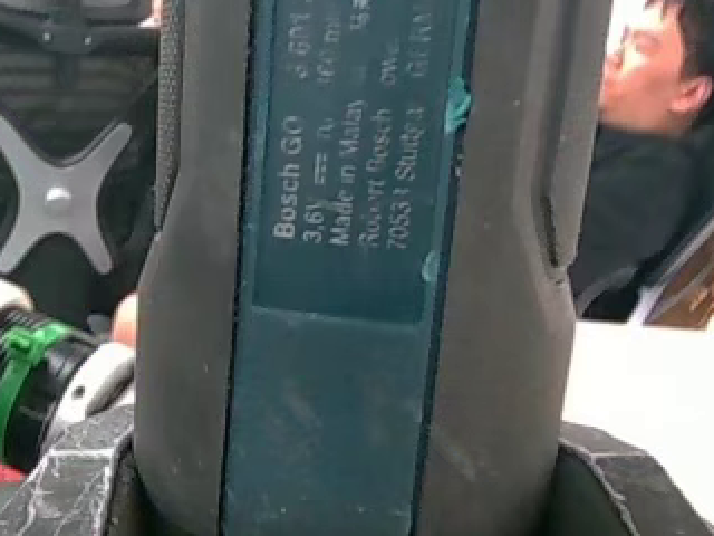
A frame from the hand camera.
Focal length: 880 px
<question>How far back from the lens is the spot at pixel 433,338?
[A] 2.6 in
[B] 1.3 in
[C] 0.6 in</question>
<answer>A</answer>
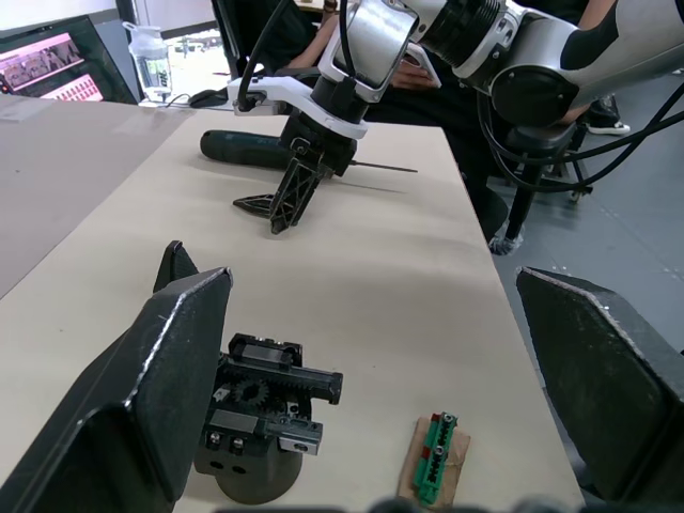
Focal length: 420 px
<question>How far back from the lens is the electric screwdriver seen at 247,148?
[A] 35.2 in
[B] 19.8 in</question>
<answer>B</answer>
